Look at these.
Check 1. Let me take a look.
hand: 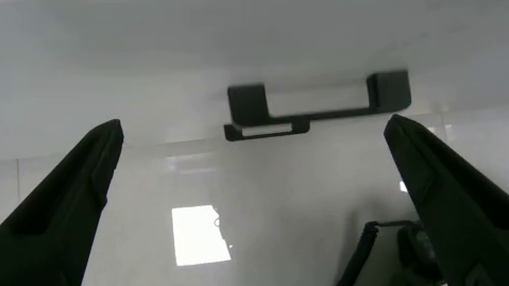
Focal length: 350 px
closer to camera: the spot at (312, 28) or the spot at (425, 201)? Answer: The spot at (425, 201).
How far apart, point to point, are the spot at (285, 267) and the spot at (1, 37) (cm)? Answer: Around 62.2 centimeters.
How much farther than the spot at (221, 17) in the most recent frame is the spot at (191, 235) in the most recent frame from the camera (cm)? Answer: Around 49.9 centimeters.
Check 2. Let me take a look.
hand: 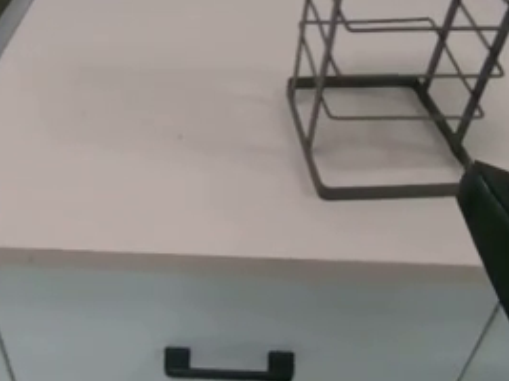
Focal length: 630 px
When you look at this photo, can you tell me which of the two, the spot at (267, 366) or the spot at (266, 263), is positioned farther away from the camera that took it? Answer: The spot at (267, 366).
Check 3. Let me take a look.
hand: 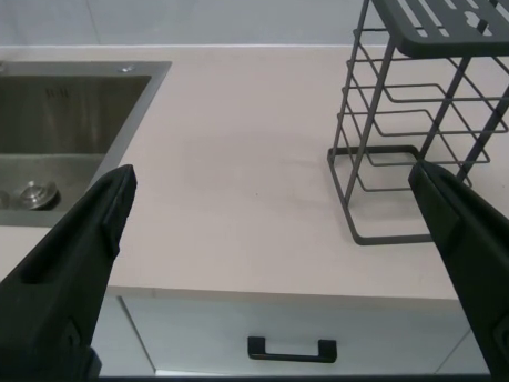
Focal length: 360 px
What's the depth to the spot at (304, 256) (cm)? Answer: Around 35.8 centimeters.
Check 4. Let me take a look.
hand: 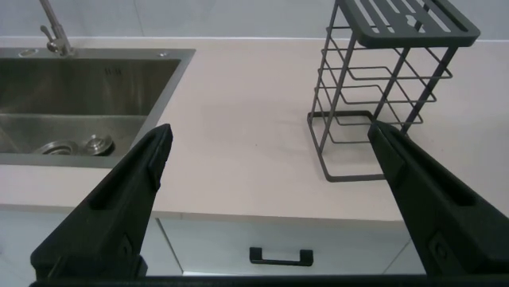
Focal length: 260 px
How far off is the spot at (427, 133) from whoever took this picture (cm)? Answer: Around 44.4 centimeters.
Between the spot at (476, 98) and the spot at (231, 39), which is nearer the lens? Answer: The spot at (476, 98).
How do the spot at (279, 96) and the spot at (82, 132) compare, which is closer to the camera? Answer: The spot at (279, 96).
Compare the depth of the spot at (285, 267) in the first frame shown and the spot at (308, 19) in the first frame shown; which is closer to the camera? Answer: The spot at (308, 19) in the first frame shown.
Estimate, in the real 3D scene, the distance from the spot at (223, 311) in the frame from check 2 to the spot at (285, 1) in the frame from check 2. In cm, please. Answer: Around 40.5 centimeters.
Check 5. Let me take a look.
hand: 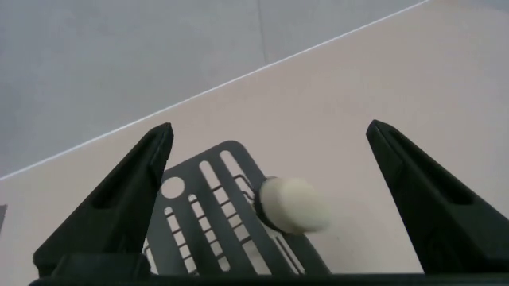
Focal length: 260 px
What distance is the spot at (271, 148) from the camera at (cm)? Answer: Around 49.9 centimeters.
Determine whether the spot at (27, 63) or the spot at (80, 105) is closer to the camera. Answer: The spot at (27, 63).
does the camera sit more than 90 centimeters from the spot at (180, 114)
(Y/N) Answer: N.
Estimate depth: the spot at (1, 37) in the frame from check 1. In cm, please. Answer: Around 11.2 centimeters.
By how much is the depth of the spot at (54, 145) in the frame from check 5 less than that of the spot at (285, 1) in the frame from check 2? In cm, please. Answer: 17.7 centimeters.
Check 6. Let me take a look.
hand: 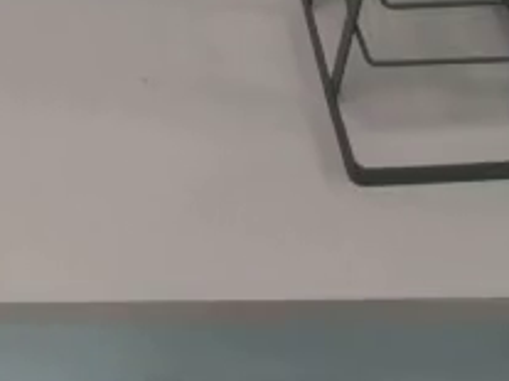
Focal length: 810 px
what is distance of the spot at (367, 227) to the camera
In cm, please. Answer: Around 36.4 centimeters.
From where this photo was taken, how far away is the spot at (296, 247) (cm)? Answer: Around 35.5 centimeters.
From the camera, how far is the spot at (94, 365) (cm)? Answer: Around 38.1 centimeters.
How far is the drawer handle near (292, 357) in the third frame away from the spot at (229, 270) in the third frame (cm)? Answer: Around 15.3 centimeters.
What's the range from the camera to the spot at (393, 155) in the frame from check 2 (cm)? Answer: Around 49.0 centimeters.
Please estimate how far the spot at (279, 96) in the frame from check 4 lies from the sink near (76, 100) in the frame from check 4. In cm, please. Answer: Around 58.1 centimeters.
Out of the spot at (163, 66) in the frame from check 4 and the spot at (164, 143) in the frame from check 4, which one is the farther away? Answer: The spot at (163, 66) in the frame from check 4.
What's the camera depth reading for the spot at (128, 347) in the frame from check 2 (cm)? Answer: Around 47.1 centimeters.
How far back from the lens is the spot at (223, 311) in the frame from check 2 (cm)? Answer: Around 44.3 centimeters.
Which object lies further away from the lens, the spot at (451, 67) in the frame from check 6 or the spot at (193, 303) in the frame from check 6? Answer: The spot at (451, 67) in the frame from check 6.
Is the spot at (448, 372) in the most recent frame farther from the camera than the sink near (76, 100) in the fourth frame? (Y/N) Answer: N.
